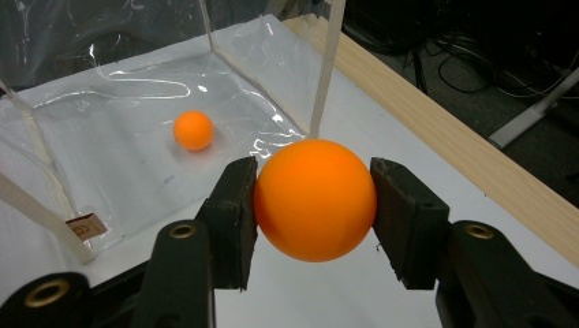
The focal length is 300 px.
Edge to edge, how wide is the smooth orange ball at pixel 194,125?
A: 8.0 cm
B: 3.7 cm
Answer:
B
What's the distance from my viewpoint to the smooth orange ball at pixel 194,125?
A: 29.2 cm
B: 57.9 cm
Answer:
A
